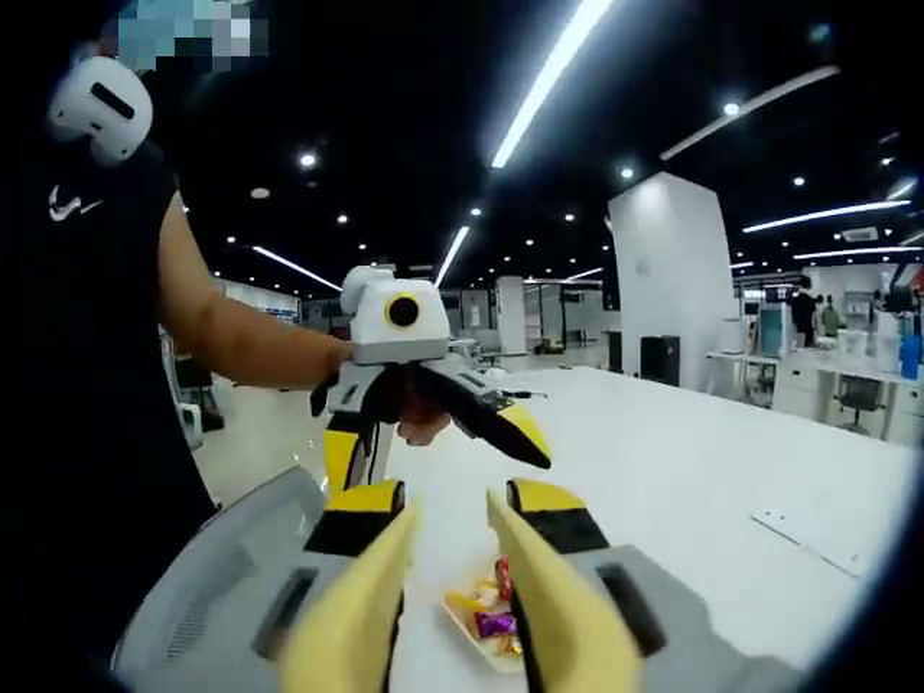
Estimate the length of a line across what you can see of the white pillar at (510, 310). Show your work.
Physical span ~ 144.0 cm
Endpoints: (509, 277), (512, 353)
Apparent span = sqrt((512 - 509)**2 + (353 - 277)**2) = 76 px
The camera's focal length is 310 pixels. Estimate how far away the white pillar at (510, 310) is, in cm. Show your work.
Distance = focal length * physical span / apparent span = 310 * 144.0 / 76 = 587.4 cm
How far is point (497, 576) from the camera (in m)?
0.299
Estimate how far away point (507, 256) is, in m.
5.199
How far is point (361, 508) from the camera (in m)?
0.082
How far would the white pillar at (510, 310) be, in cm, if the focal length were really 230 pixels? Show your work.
Distance = focal length * physical span / apparent span = 230 * 144.0 / 76 = 435.8 cm
